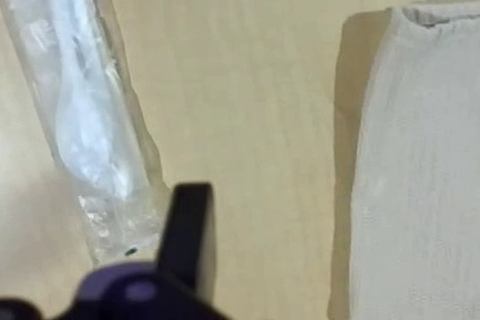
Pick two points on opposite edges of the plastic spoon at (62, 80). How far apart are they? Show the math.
Real size ≈ 5.0 cm
Endpoints: (32, 90), (119, 63)
Size in the image = √((119 − 32)² + (90 − 63)²) = 91 px
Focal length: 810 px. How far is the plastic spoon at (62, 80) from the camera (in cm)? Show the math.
Depth = focal length × real size ÷ size in the image = 810 × 5.0 ÷ 91 = 44.5 cm
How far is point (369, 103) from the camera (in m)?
0.430
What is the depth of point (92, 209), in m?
0.453
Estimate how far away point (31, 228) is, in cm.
46.6
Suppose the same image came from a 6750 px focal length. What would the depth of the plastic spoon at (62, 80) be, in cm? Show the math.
Depth = focal length × real size ÷ size in the image = 6750 × 5.0 ÷ 91 = 370.9 cm
